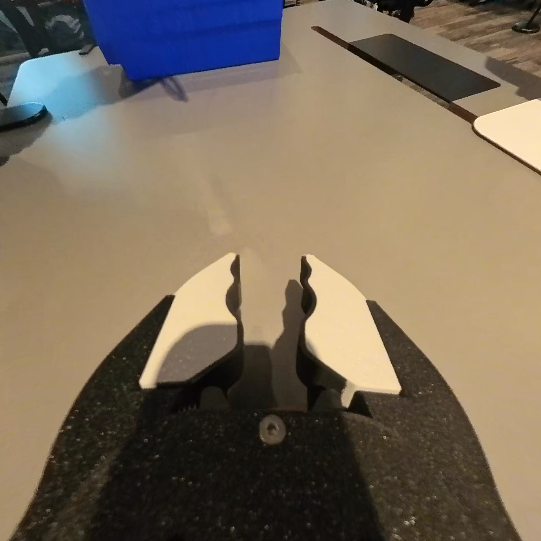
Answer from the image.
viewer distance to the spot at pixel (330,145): 27.7 cm.
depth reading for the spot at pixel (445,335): 16.0 cm.
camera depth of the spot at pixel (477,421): 13.5 cm.
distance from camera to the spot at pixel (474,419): 13.6 cm.
